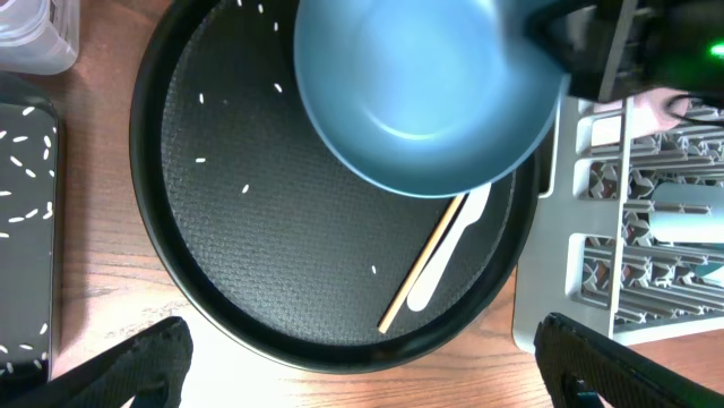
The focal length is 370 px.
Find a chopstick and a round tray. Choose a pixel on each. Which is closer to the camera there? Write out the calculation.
Chopstick: at (431, 245), depth ~ 34.2 cm
Round tray: at (287, 243), depth ~ 28.9 cm
Comparison: 28.9 < 34.2
Answer: round tray
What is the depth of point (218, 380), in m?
0.275
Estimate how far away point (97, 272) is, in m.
0.240
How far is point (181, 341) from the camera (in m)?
0.091
